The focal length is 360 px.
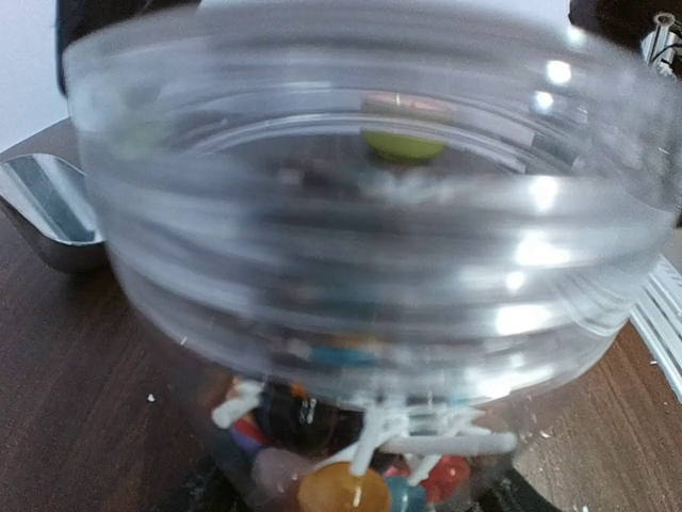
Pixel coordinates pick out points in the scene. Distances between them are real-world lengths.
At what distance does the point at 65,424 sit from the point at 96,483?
3.0 cm

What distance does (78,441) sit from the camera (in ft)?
0.319

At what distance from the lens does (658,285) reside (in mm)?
236

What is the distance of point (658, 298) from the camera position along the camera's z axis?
0.222 meters

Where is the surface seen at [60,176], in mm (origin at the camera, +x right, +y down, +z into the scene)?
(-177, -55, 165)

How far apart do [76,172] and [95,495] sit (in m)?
0.180

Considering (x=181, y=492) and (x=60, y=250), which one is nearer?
(x=181, y=492)

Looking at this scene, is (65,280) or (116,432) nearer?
(116,432)

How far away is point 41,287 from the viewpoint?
0.154 m

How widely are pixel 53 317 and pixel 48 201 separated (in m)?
0.073

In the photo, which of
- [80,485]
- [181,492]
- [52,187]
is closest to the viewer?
[181,492]

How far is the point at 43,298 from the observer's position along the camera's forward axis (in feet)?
0.486

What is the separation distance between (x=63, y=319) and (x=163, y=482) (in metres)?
0.105

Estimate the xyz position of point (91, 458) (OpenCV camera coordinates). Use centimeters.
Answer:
(-9.4, 6.9, 9.4)

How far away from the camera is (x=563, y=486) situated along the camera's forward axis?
0.107m

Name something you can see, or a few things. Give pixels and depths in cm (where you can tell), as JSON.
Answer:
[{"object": "silvery curved scoop", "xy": [48, 208], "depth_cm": 15.8}, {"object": "clear ridged plastic jar", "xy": [362, 245]}]

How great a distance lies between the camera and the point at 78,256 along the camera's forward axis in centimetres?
14.7

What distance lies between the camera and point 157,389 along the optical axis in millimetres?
124
